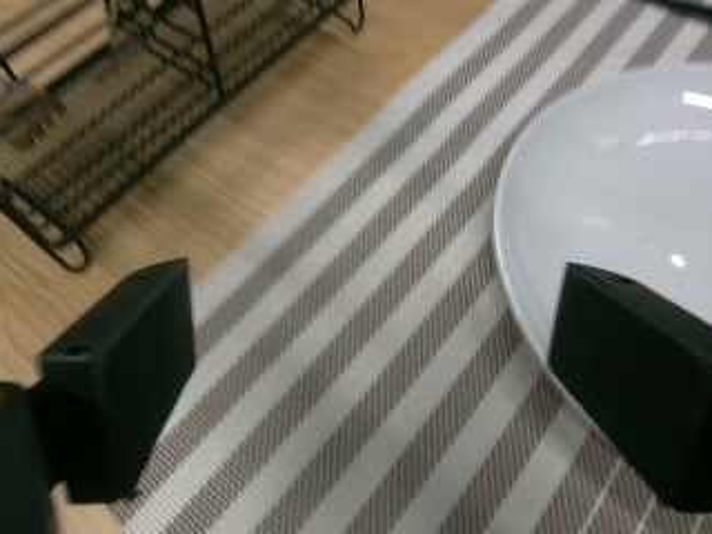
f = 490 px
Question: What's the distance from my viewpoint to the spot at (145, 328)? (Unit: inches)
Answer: 2.9

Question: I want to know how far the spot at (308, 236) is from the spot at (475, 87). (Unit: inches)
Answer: 4.9

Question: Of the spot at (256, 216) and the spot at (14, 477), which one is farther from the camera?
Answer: spot at (256, 216)

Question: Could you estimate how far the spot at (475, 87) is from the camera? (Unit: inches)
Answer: 10.1

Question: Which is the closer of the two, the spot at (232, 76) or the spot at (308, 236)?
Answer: spot at (308, 236)

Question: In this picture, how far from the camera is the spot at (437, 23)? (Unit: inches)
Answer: 11.1

